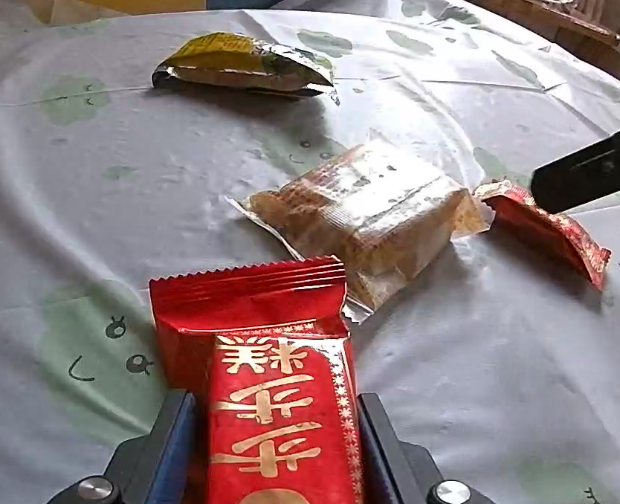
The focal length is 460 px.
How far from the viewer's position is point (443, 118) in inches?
11.65

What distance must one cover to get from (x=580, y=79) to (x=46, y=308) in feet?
1.964

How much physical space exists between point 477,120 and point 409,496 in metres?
0.292

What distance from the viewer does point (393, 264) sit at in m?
0.160

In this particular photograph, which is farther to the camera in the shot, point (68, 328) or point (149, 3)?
point (149, 3)

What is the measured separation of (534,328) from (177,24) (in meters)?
0.363

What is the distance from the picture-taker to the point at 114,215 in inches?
6.79

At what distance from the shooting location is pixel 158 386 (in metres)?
0.122

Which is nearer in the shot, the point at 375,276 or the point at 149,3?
the point at 375,276

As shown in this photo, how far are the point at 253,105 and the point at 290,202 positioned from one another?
4.40 inches

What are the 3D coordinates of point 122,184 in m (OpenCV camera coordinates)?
(-0.082, -0.031, 0.188)

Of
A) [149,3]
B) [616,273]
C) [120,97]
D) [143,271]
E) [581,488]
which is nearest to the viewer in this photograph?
[581,488]

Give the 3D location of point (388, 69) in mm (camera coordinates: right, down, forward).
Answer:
(65, -147, 345)

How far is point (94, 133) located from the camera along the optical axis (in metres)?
0.216

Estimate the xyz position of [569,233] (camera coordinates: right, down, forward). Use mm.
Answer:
(124, -11, 192)

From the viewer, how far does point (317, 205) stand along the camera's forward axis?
0.566 feet

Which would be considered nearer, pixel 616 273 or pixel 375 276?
pixel 375 276

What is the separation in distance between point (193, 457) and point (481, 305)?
12.5cm

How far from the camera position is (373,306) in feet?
0.481

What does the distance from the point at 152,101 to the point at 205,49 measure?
0.157 ft

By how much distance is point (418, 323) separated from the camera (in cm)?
15.9

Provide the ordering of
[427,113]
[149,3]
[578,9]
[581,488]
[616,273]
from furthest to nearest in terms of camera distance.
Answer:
1. [578,9]
2. [149,3]
3. [427,113]
4. [616,273]
5. [581,488]

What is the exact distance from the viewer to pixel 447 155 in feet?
0.846
